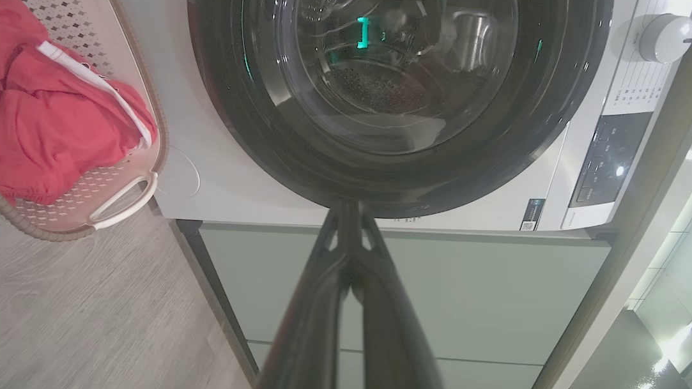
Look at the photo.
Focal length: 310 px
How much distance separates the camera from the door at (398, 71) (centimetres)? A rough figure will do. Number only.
45

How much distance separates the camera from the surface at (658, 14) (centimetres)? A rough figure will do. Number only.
34

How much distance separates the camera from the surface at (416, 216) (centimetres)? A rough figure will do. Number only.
49

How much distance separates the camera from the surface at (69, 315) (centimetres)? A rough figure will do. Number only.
49

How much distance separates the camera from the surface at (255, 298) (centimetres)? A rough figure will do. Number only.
78

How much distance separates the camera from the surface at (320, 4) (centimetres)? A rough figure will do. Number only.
42

